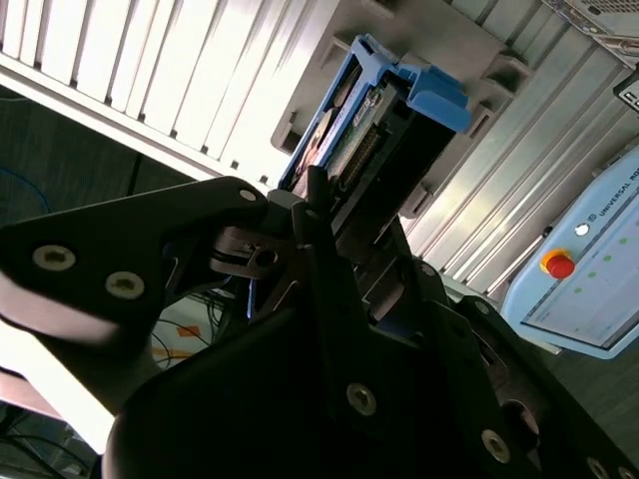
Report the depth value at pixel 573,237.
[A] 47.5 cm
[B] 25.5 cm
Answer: A
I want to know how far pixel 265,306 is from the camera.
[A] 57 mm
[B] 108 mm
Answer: B
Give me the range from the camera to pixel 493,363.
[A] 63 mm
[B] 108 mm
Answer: B
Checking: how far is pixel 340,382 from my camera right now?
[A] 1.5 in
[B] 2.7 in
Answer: B
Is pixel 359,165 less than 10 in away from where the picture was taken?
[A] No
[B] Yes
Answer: B
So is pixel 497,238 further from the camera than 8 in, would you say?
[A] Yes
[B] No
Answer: A
